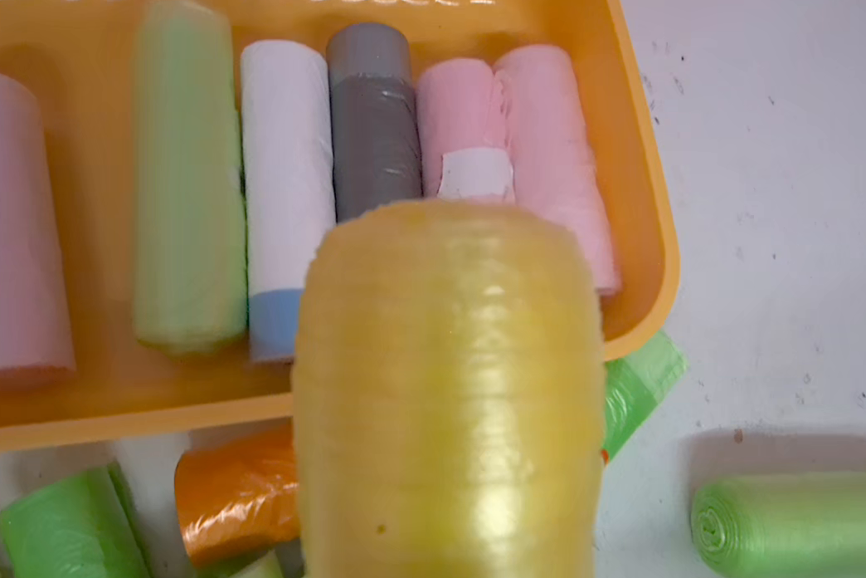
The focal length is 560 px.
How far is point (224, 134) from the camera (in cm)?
25.6
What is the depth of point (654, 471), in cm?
31.0
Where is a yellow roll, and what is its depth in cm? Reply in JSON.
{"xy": [450, 330], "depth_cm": 5.8}
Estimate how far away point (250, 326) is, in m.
0.25
